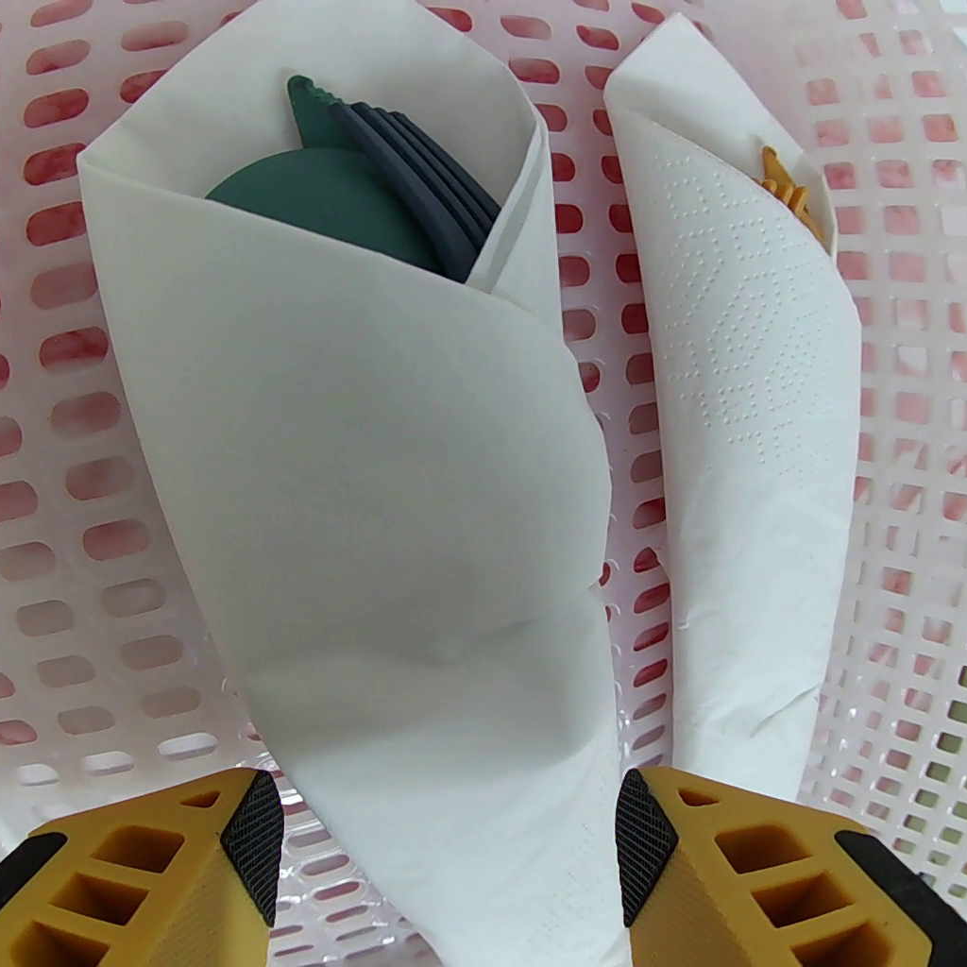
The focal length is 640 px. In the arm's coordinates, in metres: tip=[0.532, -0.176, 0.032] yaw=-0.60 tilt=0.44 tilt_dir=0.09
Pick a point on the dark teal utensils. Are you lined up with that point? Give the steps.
Dark teal utensils: pixel (313, 179)
Going straight down, the gripper lands at: (413, 779)
Gap right in the picture ≈ -0.013 m
Gap up in the picture ≈ 0.086 m
Picture right, in the arm's axes = (cos(yaw), sin(yaw)) = (cos(-0.60), sin(-0.60)) = (0.825, -0.565)
Picture up, in the arm's axes = (-sin(yaw), cos(yaw)) = (0.565, 0.825)
Move = gap right × picture right + gap up × picture up = -0.013 × (0.825, -0.565) + 0.086 × (0.565, 0.825) = (0.038, 0.078) m
Goal = tip + move = (0.532, -0.176) + (0.038, 0.078) = (0.570, -0.098) m
Distance to move = √(0.038² + 0.078²) = 0.087 m
Lined up (within 0.02 m)? 0.087 ≥ 0.02, so no
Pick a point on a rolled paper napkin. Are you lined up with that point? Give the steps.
Rolled paper napkin: pixel (369, 473)
Going straight down, the gripper lands at: (413, 779)
Gap right in the picture ≈ -0.009 m
Gap up in the picture ≈ 0.051 m
Picture right, in the arm's axes = (cos(yaw), sin(yaw)) = (cos(-0.60), sin(-0.60)) = (0.825, -0.565)
Picture up, in the arm's axes = (-sin(yaw), cos(yaw)) = (0.565, 0.825)
Move = gap right × picture right + gap up × picture up = -0.009 × (0.825, -0.565) + 0.051 × (0.565, 0.825) = (0.021, 0.047) m
Goal = tip + move = (0.532, -0.176) + (0.021, 0.047) = (0.553, -0.129) m
Distance to move = √(0.021² + 0.047²) = 0.051 m
Lined up (within 0.02 m)? 0.051 ≥ 0.02, so no
